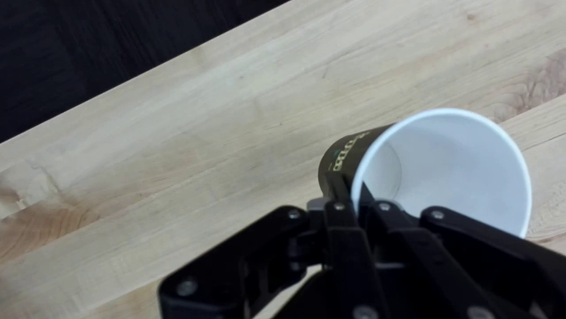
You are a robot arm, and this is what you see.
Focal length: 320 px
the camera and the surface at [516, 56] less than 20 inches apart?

Yes

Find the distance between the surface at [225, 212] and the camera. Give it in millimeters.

~338 millimeters

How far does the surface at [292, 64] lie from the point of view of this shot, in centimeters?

~31.6 centimeters

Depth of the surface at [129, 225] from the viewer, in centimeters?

~33.8 centimeters

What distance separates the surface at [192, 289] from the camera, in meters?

~0.084 meters

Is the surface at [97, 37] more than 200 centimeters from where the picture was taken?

No

